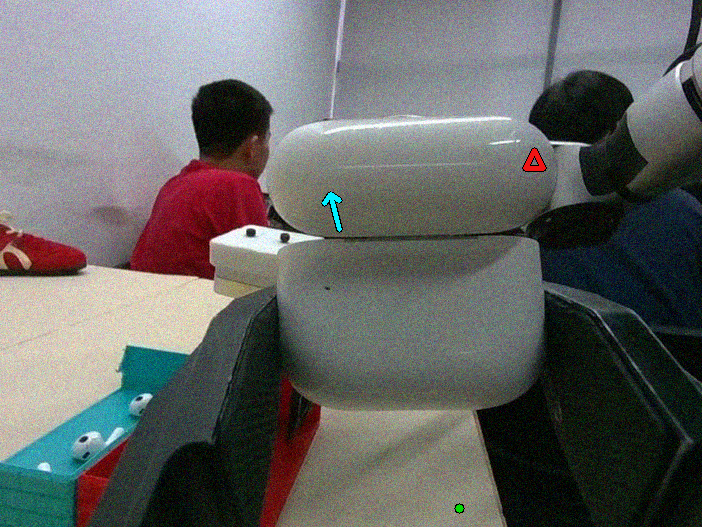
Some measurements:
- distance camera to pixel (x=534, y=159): 8 centimetres
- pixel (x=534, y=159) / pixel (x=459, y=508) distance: 24 centimetres
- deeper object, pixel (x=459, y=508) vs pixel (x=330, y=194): pixel (x=459, y=508)
